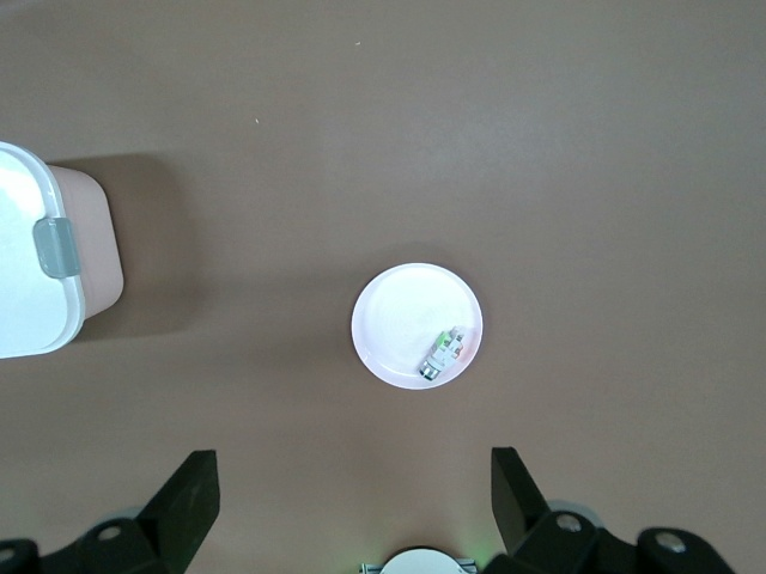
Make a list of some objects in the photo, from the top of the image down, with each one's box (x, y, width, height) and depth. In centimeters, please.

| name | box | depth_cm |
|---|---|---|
| white plastic container | [0, 142, 123, 217] | 50.6 |
| white round plate | [352, 263, 130, 127] | 66.4 |

